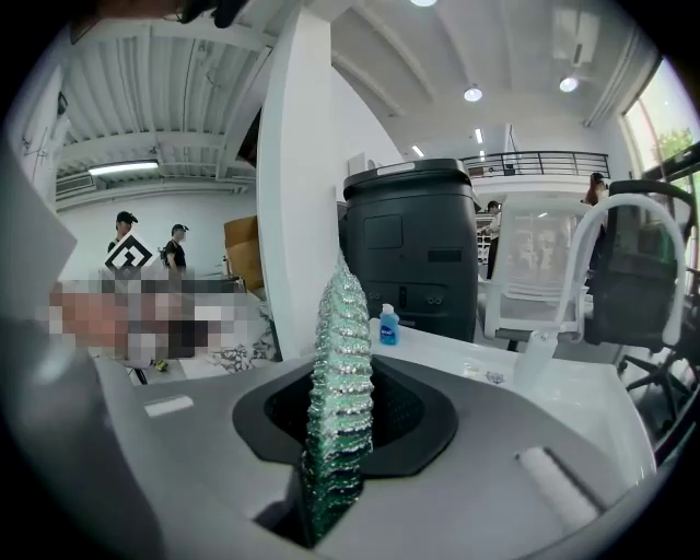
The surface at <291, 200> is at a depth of 48.9 centimeters.
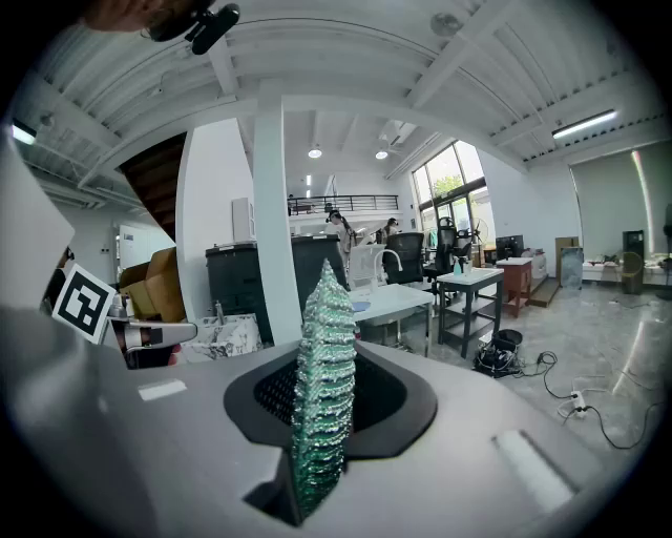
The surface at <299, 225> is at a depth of 621.6 centimeters.
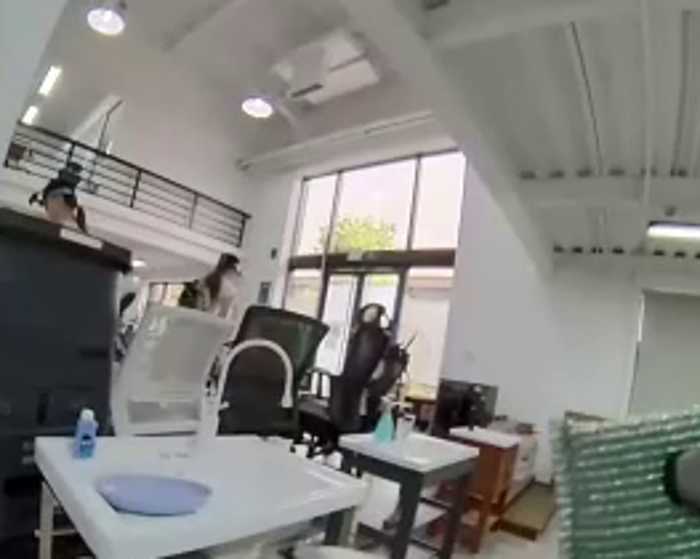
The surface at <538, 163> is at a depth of 323.7 centimeters.
